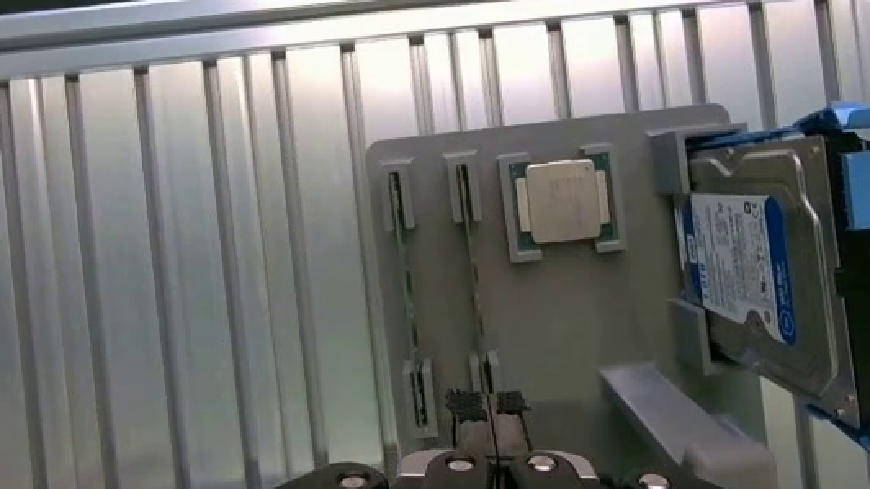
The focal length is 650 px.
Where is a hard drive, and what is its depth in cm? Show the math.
Location: (795, 287)
Opposite edges: (775, 139), (808, 403)
Apparent span = √((808 − 775)² + (403 − 139)²) = 266 px
Real span ≈ 10.2 cm
Distance from the camera = focal length × real span ÷ apparent span = 650 × 10.2 ÷ 266 = 24.9 cm
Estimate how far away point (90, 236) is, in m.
0.36
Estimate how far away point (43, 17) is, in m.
0.36
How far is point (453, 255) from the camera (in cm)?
36.0
